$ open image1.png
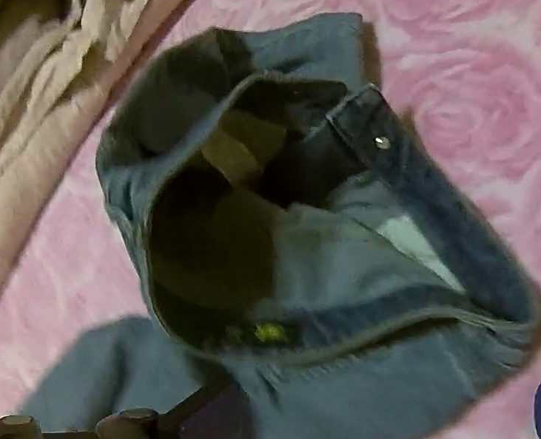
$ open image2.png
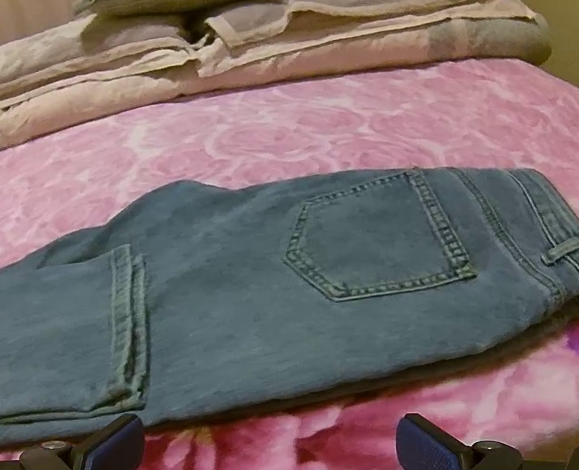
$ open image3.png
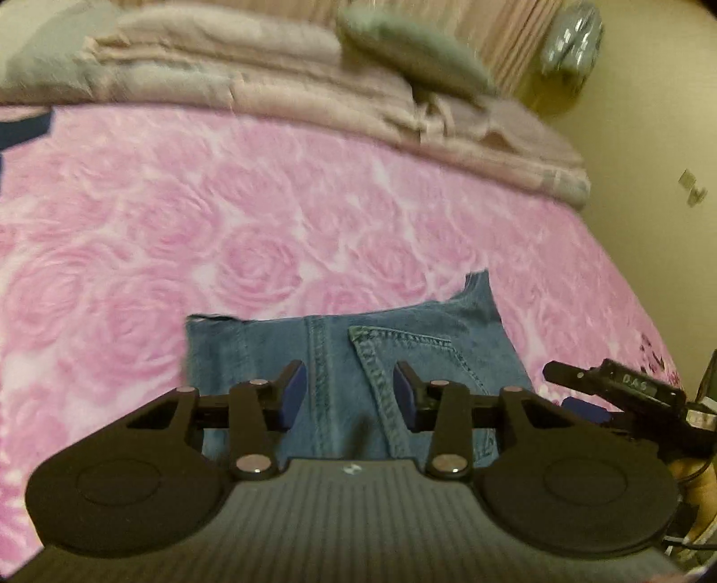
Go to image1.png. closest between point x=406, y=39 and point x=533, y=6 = Point x=533, y=6.
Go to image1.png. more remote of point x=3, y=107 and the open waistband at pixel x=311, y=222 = Point x=3, y=107.
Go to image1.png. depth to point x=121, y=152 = 32.2 cm.
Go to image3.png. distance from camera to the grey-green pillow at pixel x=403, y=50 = 56.8 cm.
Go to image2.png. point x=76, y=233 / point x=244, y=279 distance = 18.7 cm.
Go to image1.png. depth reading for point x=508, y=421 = 28.9 cm.
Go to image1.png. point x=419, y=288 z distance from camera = 32.5 cm.
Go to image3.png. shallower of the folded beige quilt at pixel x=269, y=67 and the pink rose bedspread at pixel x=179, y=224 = The pink rose bedspread.
